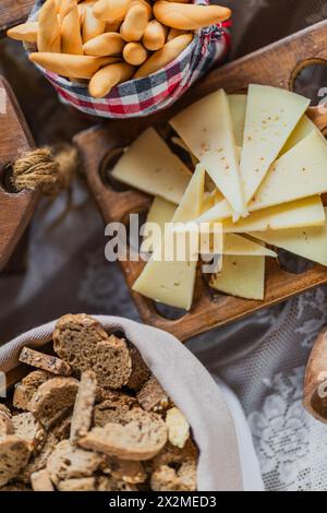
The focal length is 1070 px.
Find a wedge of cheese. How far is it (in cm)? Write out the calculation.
Location: (174, 271)
Opposite edges: (161, 301), (200, 167)
Apparent span = sqrt((200 - 161)^2 + (301 - 167)^2) = 140 px
Physical span ≈ 10.2 cm
Distance = focal length * physical span / apparent span = 1070 * 10.2 / 140 = 78.0 cm
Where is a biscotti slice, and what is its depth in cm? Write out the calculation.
Location: (129, 437)
Opposite edges: (80, 444), (166, 430)
Apparent span = sqrt((166 - 80)^2 + (444 - 430)^2) = 87 px
Physical span ≈ 5.5 cm
Distance = focal length * physical span / apparent span = 1070 * 5.5 / 87 = 67.6 cm
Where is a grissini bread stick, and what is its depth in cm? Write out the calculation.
Location: (71, 63)
Opposite edges: (32, 61), (117, 61)
Apparent span = 117 - 32 = 85 px
Physical span ≈ 5.6 cm
Distance = focal length * physical span / apparent span = 1070 * 5.6 / 85 = 70.5 cm
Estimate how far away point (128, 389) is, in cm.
75.1
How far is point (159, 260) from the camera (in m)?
0.776
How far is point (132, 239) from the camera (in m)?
0.827
